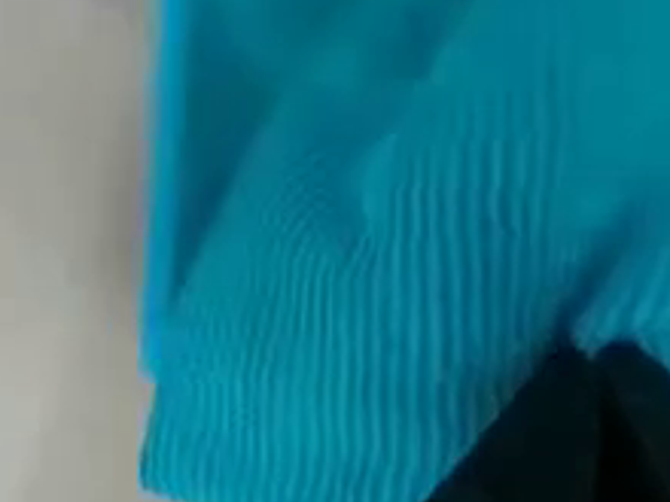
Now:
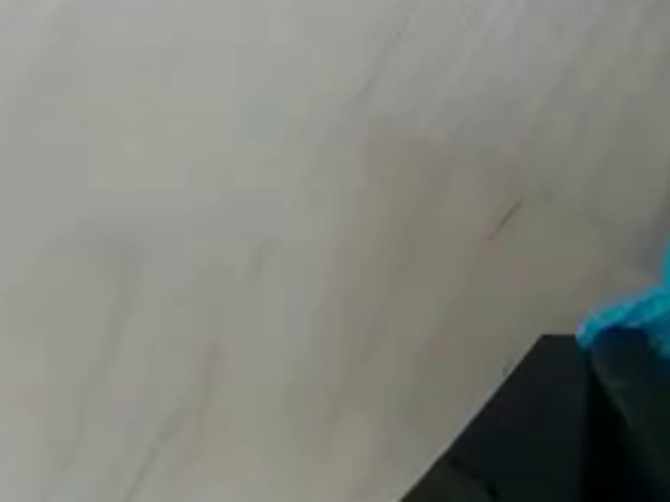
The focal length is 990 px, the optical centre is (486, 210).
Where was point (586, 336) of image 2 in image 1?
on the gripper
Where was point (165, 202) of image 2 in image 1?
out of view
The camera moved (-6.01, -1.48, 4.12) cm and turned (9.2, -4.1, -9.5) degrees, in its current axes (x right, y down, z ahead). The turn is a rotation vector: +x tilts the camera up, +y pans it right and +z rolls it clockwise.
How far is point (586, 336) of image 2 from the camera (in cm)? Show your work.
Same point in image 1: it moves with the camera, so can't triangulate
Estimated depth ~ 10.3 cm
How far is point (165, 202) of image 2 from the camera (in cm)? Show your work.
Same point in image 1: out of view, so can't triangulate
Estimated depth ~ 10.5 cm
